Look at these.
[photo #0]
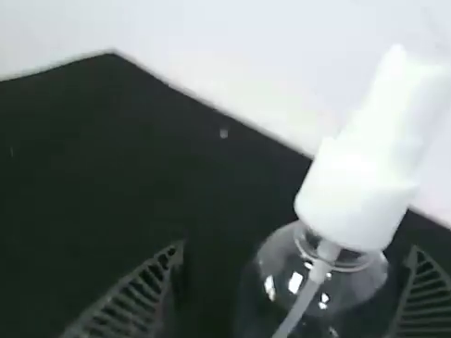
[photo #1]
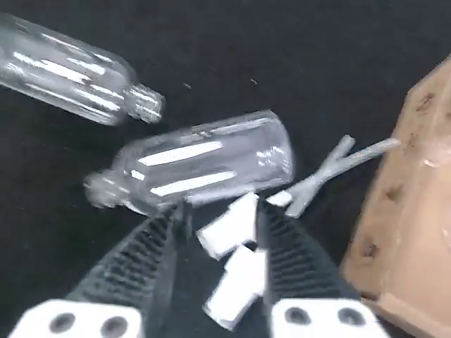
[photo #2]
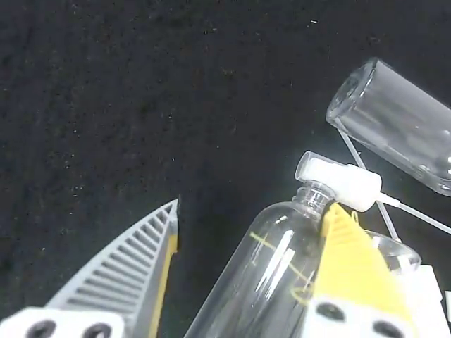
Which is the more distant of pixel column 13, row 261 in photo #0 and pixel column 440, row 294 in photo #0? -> Pixel column 13, row 261 in photo #0.
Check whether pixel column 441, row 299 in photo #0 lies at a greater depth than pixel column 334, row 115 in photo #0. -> No.
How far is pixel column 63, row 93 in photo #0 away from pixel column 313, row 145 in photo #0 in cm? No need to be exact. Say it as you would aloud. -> Twenty centimetres.
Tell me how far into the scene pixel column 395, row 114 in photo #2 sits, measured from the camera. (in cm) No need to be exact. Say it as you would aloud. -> Sixteen centimetres.
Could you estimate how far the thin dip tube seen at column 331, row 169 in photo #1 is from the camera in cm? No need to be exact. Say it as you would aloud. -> Twenty centimetres.
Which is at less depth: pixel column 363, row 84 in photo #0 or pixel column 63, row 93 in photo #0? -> Pixel column 363, row 84 in photo #0.
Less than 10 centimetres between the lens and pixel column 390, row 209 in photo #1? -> No.
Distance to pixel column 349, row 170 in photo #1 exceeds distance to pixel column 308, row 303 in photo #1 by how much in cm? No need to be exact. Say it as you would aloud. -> Twelve centimetres.
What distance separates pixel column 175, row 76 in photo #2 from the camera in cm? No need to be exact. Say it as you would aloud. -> Nineteen centimetres.
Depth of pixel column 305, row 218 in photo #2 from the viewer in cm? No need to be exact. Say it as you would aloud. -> Fourteen centimetres.
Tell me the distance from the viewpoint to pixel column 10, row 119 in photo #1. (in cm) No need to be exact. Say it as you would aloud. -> Twenty-one centimetres.
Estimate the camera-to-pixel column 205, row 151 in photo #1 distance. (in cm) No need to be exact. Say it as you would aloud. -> Seventeen centimetres.
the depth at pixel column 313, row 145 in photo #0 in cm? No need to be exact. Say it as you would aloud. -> Thirty-three centimetres.
